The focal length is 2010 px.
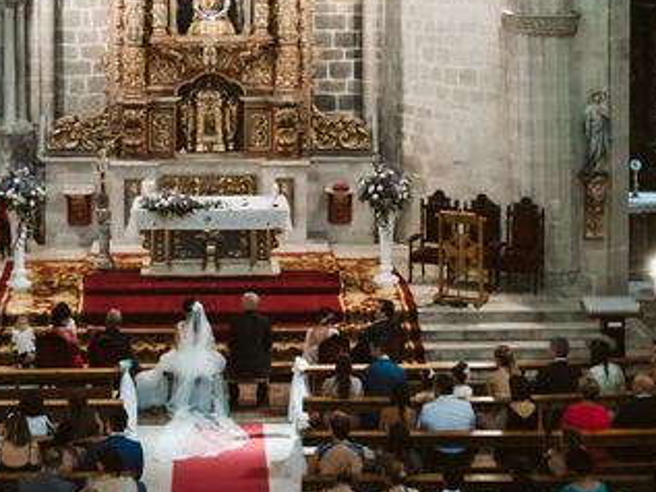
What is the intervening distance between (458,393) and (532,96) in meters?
8.78

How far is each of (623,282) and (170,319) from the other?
608cm

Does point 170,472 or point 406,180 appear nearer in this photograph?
point 170,472

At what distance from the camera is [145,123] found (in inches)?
1143

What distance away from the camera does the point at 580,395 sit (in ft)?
59.5

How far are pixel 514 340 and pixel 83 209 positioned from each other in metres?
7.44

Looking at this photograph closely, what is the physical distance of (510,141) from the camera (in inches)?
1052

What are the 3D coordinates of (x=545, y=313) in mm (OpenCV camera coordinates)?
(2660, 821, 24822)

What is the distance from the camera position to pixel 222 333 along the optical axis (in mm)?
24203

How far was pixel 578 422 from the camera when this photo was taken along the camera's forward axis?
17687 mm

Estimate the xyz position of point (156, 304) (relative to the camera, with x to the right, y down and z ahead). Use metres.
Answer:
(-2.12, 0.73, 24.86)

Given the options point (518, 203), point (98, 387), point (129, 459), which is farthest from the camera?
point (518, 203)

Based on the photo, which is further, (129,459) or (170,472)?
(170,472)

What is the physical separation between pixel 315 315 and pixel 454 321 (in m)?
1.70

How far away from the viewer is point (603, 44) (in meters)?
26.3

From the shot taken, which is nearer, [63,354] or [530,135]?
[63,354]

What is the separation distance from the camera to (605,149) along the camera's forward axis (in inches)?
1024

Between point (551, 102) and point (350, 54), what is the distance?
5235 millimetres

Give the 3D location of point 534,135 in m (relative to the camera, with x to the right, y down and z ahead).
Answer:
(2.67, -1.43, 26.08)

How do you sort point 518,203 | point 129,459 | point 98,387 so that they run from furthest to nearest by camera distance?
point 518,203 > point 98,387 > point 129,459

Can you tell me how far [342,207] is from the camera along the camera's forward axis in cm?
2917

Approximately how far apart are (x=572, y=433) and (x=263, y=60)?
14.7m

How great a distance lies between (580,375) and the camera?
1958 centimetres
